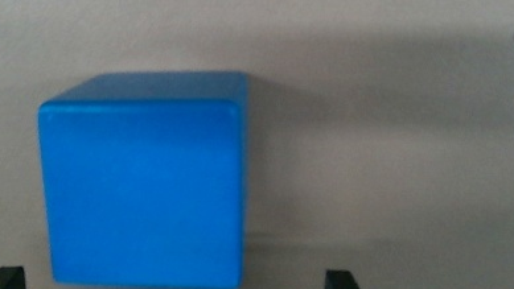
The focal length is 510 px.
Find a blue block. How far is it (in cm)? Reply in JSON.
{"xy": [146, 148], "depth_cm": 12.1}
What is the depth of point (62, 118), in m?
0.12
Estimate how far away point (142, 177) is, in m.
0.12
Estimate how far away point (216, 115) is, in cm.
12.0
